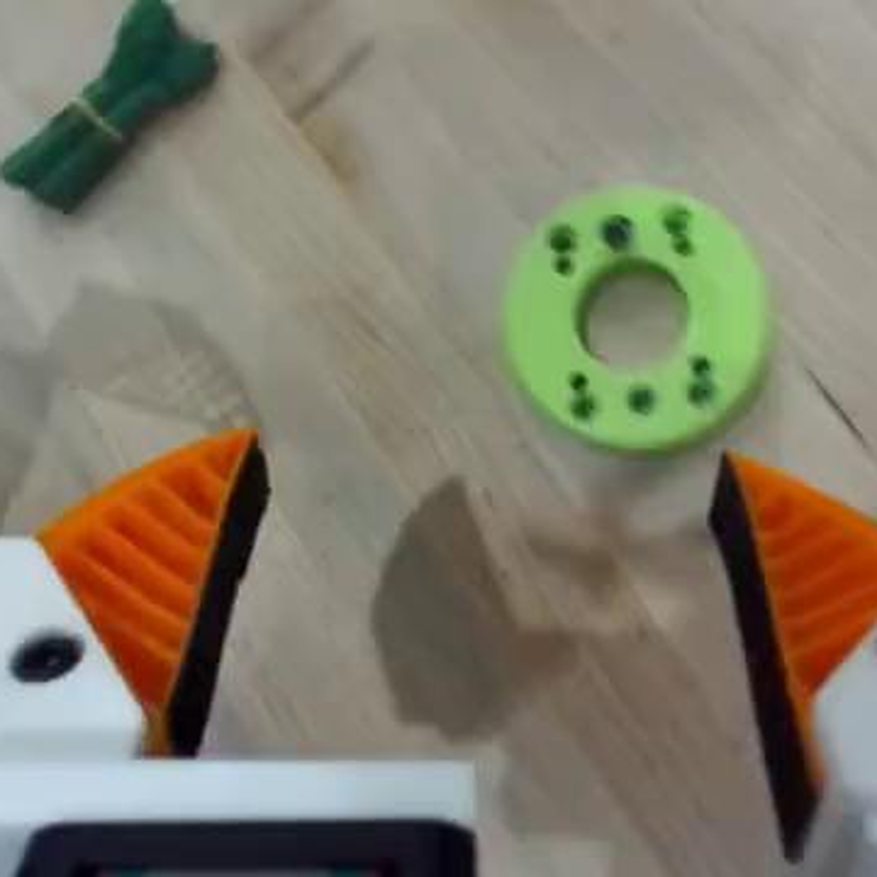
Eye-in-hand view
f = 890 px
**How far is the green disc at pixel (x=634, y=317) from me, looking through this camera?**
The depth is 318 millimetres.

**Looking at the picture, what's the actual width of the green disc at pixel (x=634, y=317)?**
My estimate is 89 millimetres.

